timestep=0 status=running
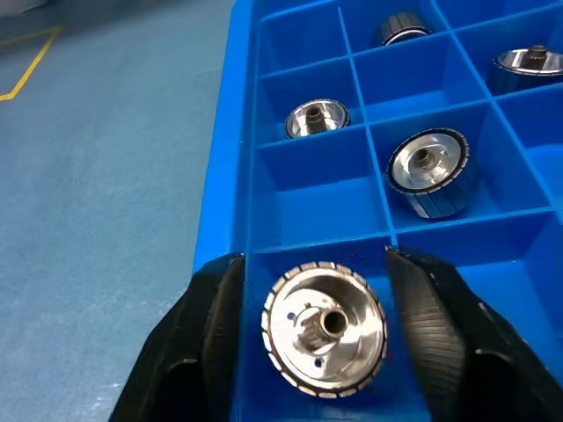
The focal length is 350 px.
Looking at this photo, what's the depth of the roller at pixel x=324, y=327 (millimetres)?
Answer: 105 mm.
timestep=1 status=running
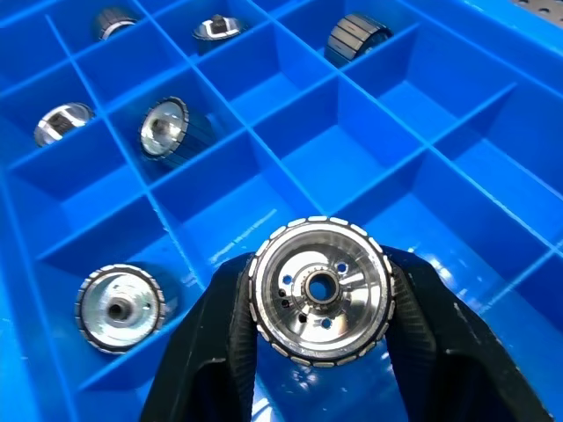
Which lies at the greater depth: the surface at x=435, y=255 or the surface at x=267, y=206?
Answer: The surface at x=267, y=206.
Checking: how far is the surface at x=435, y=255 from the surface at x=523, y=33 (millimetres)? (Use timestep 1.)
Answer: 92 mm.
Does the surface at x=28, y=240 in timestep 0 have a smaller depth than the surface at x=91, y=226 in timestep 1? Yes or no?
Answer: No.
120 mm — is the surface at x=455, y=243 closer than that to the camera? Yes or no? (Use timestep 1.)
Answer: No.
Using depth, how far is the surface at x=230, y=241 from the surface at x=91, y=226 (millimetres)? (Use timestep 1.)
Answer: 59 mm.
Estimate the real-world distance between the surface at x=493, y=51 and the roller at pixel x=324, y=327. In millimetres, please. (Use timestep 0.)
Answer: 166 mm.
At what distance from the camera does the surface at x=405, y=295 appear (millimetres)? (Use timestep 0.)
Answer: 93 mm.
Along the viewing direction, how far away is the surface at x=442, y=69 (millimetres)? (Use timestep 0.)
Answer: 184 mm.
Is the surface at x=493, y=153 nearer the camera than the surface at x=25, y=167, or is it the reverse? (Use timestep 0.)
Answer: The surface at x=493, y=153.
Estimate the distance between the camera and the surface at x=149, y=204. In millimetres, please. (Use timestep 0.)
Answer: 209 mm.
